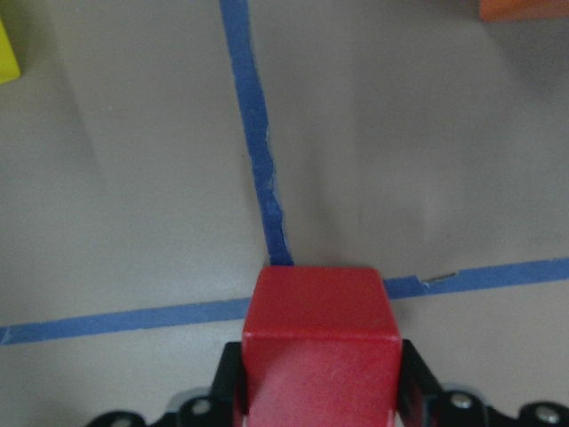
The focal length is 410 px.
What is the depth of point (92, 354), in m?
0.199
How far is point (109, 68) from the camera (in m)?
0.157
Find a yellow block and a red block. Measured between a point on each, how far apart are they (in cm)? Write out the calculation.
Yellow block: pixel (9, 66), depth ~ 14.9 cm
Red block: pixel (323, 340), depth ~ 12.5 cm
Gap across the image ~ 14.5 cm
Depth gap = 14.9 - 12.5 = 2.4 cm
Distance = sqrt(gap across the image**2 + depth gap**2) = sqrt(14.5**2 + 2.4**2) = 14.7 cm
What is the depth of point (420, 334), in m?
0.179
